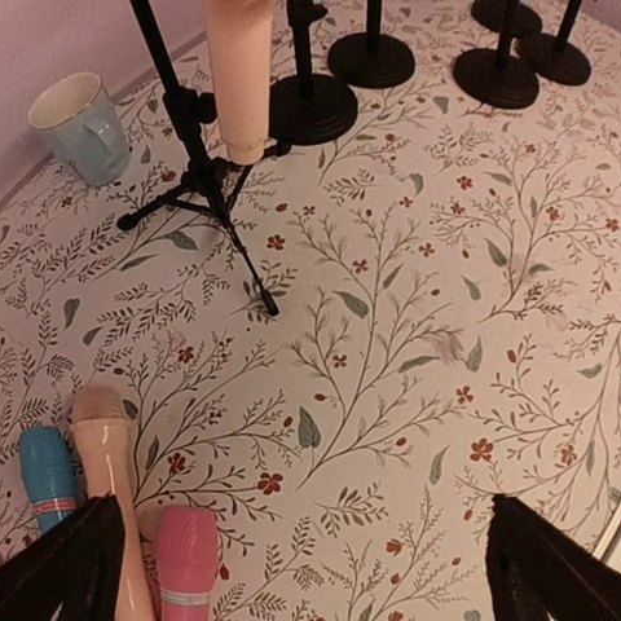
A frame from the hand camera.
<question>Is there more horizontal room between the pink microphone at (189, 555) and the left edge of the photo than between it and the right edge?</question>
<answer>no</answer>
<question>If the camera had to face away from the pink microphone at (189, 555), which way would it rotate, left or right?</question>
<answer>right</answer>
